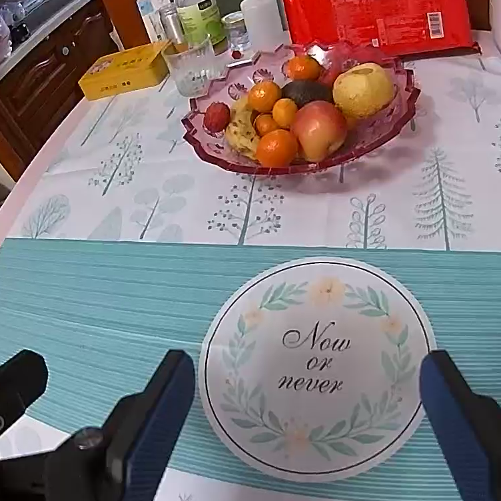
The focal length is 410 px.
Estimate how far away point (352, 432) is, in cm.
29.3
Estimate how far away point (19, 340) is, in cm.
39.0
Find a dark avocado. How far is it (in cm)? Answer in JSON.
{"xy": [303, 92], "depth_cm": 47.7}
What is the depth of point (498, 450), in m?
0.075
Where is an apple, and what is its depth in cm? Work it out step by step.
Position in the image: (322, 128)
Edges: (298, 142), (341, 113)
Span in pixels = √((341 - 298)² + (142 - 113)²) = 52 px
Physical span ≈ 5.7 cm
Depth = focal length × physical span / span in pixels = 410 × 5.7 / 52 = 44.9 cm
